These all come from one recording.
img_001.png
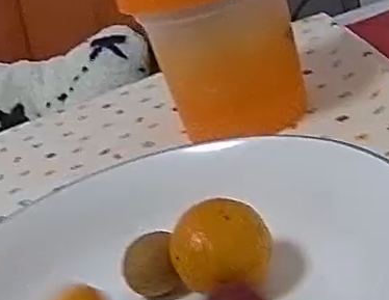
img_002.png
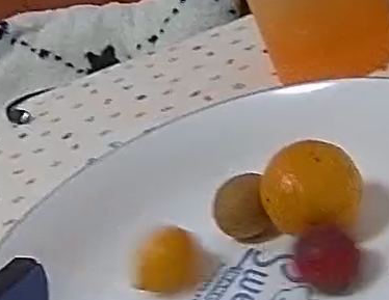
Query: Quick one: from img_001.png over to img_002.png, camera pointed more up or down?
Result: down
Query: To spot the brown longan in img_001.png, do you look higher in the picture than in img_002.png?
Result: no
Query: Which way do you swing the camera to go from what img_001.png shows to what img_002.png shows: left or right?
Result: left
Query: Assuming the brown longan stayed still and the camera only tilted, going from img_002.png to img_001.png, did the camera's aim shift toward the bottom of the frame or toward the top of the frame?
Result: toward the top of the frame
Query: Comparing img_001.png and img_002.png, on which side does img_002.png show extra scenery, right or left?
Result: left
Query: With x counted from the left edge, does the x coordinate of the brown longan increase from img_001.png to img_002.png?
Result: yes
